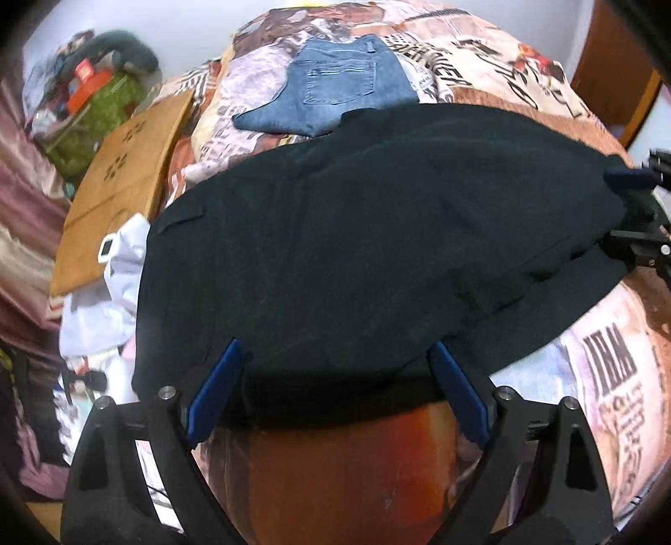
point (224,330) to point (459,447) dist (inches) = 5.6
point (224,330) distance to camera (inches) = 5.7
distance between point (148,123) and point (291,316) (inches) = 25.0
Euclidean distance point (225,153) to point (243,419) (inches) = 10.7
